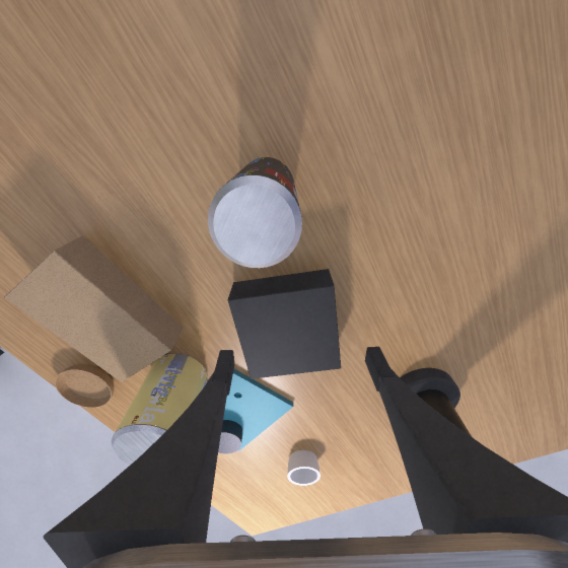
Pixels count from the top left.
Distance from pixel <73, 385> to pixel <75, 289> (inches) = 7.9
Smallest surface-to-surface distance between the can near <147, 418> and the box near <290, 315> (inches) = 2.7
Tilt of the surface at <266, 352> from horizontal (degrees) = 0
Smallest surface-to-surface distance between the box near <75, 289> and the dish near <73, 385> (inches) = 1.9
